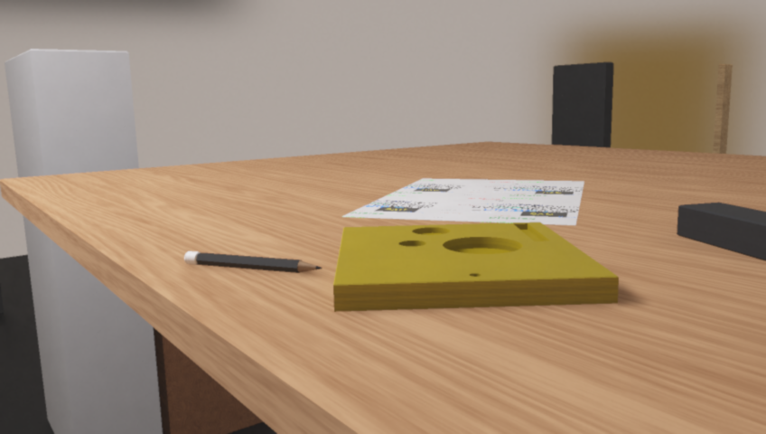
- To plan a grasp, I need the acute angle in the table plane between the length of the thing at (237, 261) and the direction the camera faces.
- around 69 deg
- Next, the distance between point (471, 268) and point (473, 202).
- around 32.5 centimeters
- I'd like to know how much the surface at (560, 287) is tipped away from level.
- around 90 deg
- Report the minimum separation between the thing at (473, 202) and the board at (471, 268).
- around 6.6 centimeters
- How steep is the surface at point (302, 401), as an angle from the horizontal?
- around 90 deg
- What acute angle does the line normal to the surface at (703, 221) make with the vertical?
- around 90 deg
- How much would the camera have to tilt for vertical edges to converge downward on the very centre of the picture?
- around 80 deg
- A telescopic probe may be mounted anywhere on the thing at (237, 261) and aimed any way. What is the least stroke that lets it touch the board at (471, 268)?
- around 1.1 centimeters
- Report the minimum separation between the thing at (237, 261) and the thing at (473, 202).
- around 18.7 centimeters
